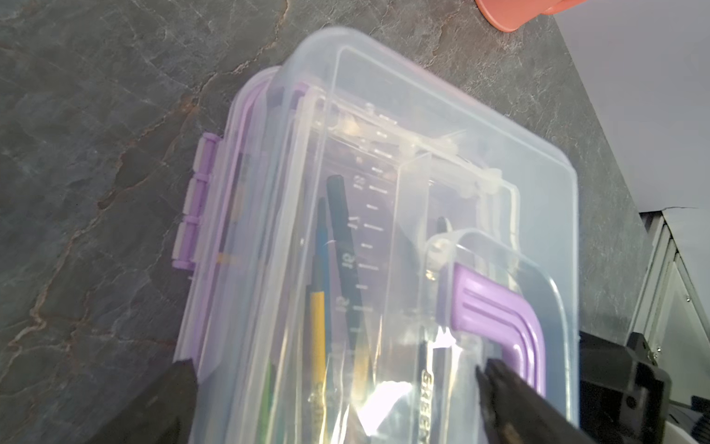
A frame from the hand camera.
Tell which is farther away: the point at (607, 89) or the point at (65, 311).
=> The point at (607, 89).
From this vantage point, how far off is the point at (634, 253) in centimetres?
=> 48.8 centimetres.
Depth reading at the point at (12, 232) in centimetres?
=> 13.1 centimetres.
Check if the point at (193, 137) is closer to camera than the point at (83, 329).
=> No.
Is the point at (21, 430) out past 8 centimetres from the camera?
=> Yes.
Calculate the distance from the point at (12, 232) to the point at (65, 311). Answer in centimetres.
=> 4.1 centimetres.
